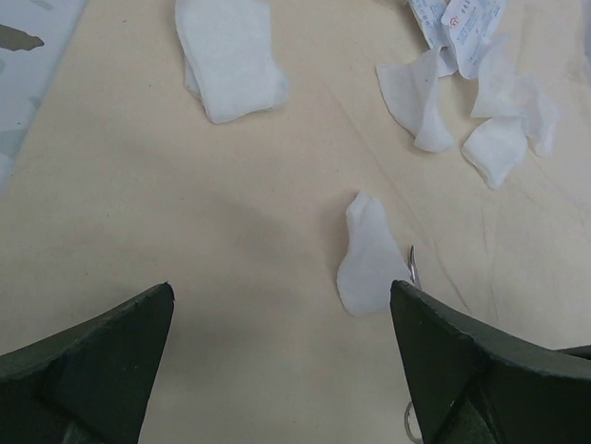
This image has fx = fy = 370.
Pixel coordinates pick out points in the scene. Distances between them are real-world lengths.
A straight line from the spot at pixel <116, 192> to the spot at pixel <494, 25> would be 32.3 centimeters long.
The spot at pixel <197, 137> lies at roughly 19.3 centimeters from the camera.
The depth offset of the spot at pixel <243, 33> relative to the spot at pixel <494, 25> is -10.5 centimeters.
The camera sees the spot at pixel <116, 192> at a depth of 17.4 centimeters.
